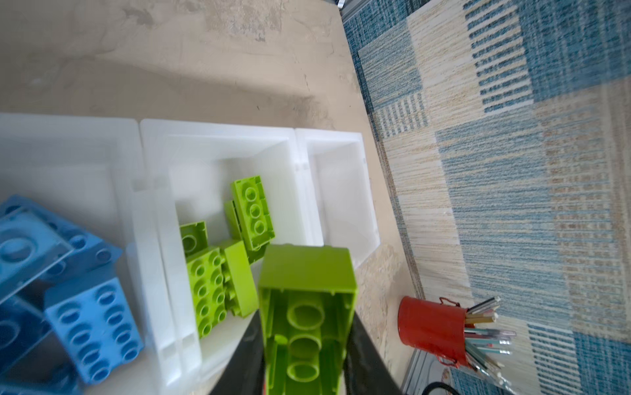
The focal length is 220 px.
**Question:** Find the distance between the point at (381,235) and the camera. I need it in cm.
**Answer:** 45.3 centimeters

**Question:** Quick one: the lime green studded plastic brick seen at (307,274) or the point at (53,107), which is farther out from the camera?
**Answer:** The point at (53,107)

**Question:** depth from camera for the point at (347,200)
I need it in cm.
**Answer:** 31.2 centimeters

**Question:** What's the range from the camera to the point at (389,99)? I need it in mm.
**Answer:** 494 millimeters

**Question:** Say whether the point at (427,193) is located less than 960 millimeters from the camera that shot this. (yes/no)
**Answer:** Yes

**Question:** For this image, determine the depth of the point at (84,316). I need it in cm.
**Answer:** 13.0 centimeters

